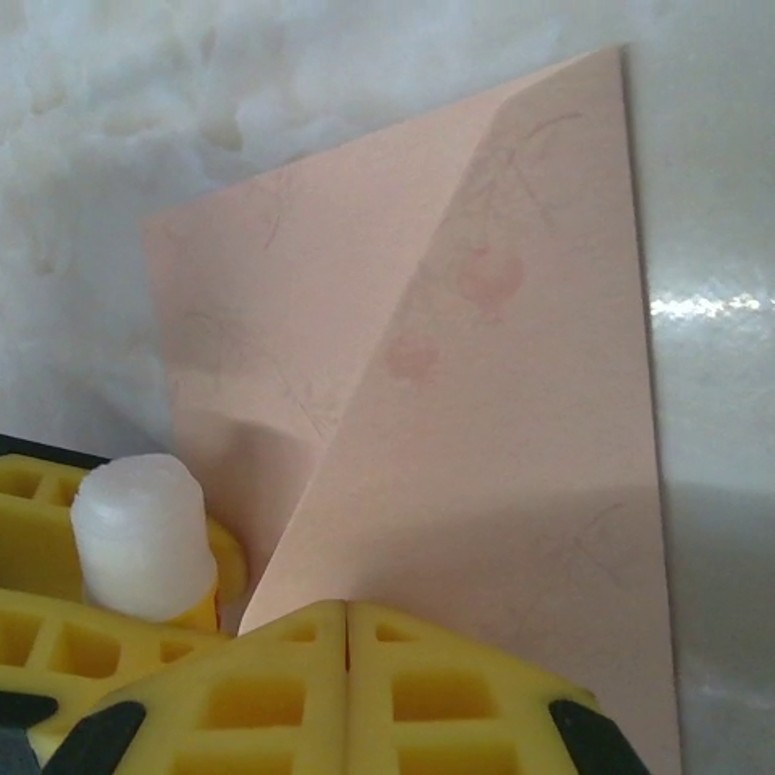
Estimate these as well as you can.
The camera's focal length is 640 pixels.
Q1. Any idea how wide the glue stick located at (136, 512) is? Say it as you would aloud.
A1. one inch

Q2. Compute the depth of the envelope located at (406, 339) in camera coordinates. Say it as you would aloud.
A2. four inches

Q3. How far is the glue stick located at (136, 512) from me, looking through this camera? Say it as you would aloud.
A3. four inches

